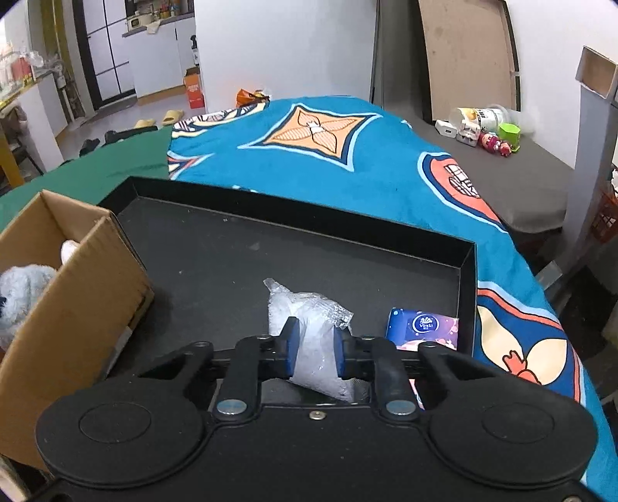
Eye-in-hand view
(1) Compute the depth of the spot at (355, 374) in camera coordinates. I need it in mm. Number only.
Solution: 91
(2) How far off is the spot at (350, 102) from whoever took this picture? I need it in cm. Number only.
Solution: 52.3
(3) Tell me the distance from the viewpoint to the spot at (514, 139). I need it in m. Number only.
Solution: 0.484
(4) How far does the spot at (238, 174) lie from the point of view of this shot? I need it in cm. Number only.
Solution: 36.3
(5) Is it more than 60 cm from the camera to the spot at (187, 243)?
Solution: no
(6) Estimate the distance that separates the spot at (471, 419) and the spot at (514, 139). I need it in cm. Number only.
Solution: 65.4
